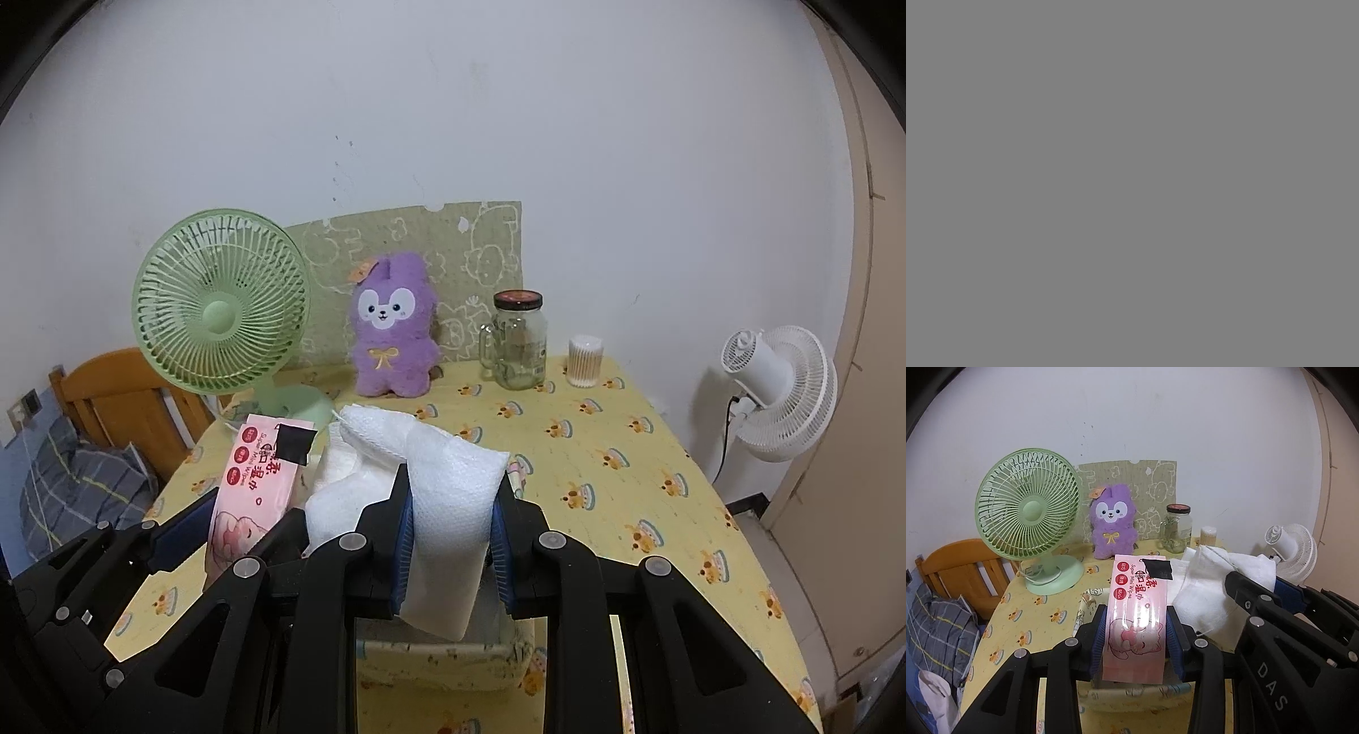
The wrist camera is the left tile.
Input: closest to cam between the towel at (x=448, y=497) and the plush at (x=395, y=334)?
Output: the towel
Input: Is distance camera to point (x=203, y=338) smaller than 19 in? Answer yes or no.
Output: yes
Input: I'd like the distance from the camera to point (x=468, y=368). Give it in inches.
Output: 23.7 in
